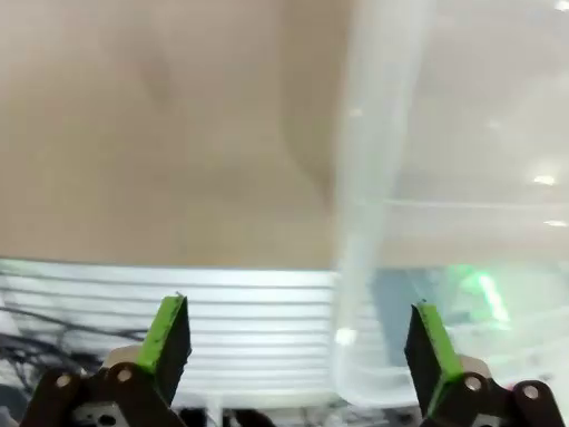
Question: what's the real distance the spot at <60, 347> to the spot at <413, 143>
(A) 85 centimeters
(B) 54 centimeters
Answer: (B)

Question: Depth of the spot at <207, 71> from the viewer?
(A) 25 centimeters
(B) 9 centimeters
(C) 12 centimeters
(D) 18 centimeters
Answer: (D)

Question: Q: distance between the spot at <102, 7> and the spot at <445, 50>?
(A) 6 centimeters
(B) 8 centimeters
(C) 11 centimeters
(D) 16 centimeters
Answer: (D)

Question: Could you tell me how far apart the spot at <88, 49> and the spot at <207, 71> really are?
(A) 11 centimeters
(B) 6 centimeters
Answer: (B)

